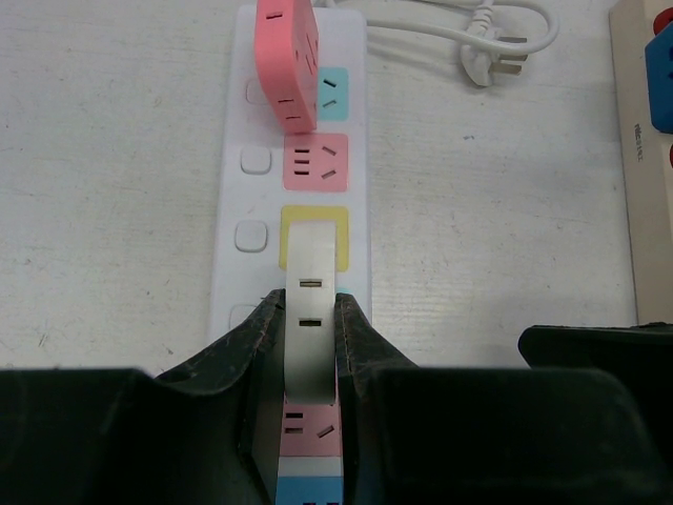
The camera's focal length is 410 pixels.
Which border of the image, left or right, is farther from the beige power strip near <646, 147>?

left

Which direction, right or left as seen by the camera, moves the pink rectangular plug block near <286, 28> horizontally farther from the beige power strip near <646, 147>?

left

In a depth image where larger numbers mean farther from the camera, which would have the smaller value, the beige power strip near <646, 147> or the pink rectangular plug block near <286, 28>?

the pink rectangular plug block

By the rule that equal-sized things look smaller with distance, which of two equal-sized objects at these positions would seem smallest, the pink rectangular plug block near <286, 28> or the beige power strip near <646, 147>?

the beige power strip

